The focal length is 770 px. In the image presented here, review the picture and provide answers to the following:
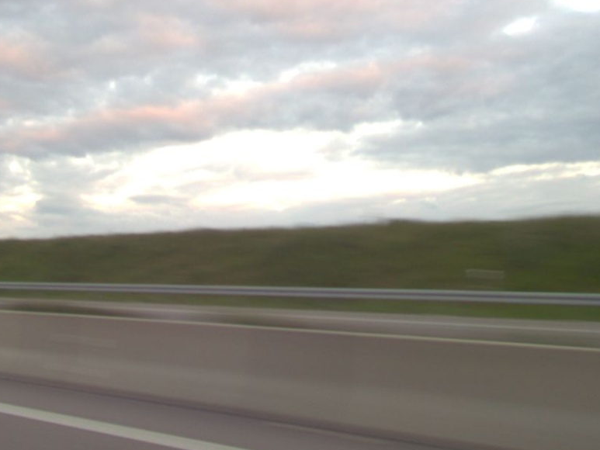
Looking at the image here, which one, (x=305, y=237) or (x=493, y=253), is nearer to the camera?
(x=493, y=253)

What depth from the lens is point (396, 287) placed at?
101 ft

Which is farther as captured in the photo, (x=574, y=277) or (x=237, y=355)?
(x=574, y=277)

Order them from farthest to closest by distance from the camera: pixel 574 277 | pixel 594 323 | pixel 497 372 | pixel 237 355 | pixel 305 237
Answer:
pixel 305 237, pixel 574 277, pixel 594 323, pixel 237 355, pixel 497 372

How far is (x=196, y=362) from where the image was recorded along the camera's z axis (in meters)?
7.70

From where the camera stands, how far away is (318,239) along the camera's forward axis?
35.7 metres

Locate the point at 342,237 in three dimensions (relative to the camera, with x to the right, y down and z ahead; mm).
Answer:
(1793, 536, 35586)

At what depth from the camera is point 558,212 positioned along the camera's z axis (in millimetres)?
32489

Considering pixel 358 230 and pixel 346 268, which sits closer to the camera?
pixel 346 268

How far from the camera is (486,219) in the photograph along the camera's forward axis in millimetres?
33755

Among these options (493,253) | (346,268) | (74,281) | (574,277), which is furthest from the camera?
(74,281)

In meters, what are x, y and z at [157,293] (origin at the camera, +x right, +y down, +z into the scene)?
(-5.89, 2.77, 31.59)

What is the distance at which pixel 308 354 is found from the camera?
7.07 meters

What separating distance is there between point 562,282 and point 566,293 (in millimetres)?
598

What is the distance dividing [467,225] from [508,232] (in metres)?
1.97

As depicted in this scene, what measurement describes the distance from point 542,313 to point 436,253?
6.38 m

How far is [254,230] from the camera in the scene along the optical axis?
39.3 meters

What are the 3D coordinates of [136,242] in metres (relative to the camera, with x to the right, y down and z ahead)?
(-9.11, 0.94, 42.30)

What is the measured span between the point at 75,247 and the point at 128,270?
6518 millimetres

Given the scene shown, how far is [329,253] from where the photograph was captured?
3438 centimetres

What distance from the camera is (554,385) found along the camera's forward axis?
5.98 metres

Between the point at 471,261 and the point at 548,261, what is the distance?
274 cm

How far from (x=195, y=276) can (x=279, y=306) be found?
6819mm
